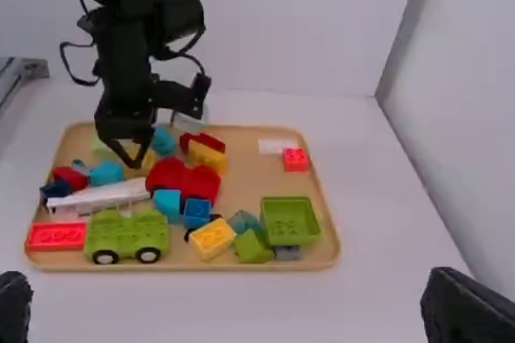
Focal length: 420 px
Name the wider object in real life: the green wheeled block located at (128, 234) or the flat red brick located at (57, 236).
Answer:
the green wheeled block
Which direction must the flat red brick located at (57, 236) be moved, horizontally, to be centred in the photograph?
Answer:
right
